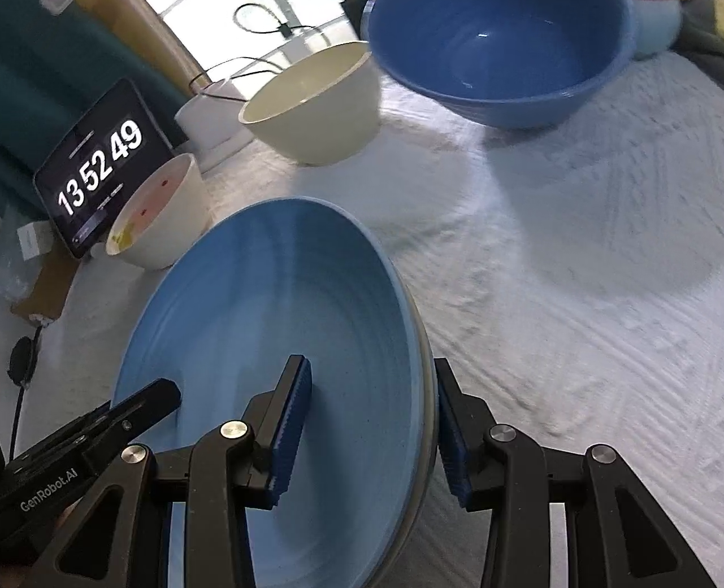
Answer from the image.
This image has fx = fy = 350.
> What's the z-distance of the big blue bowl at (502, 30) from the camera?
approximately 18.0 centimeters
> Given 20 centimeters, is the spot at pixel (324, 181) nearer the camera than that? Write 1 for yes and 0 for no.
0
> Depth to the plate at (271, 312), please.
approximately 16.3 centimeters
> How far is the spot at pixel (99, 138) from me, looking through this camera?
approximately 35.6 centimeters
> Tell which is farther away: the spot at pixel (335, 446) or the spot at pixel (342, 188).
the spot at pixel (342, 188)
